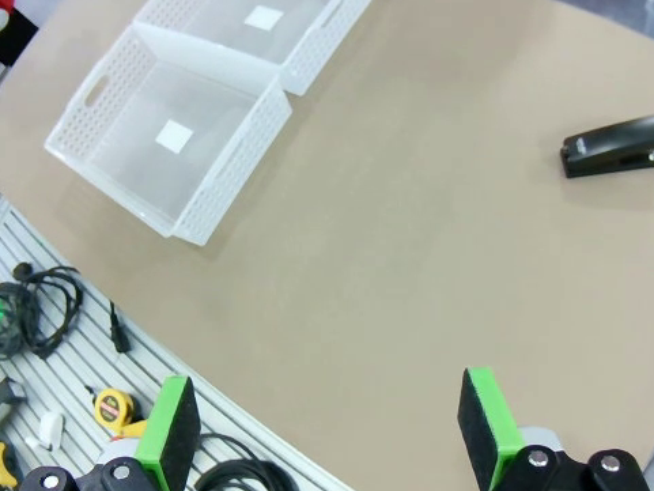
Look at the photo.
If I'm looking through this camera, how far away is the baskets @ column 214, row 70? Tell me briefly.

The camera is separated from the baskets @ column 214, row 70 by 59.6 cm.

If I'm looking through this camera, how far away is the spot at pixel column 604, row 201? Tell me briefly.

The camera is separated from the spot at pixel column 604, row 201 by 43.6 cm.

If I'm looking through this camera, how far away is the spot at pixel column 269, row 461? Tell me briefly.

The camera is separated from the spot at pixel column 269, row 461 by 58.5 cm.

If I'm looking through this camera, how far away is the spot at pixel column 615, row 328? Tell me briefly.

The camera is separated from the spot at pixel column 615, row 328 by 40.0 cm.

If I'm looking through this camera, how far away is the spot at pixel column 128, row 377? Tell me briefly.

The camera is separated from the spot at pixel column 128, row 377 by 69.0 cm.

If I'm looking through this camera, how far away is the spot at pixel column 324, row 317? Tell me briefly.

The camera is separated from the spot at pixel column 324, row 317 by 48.7 cm.

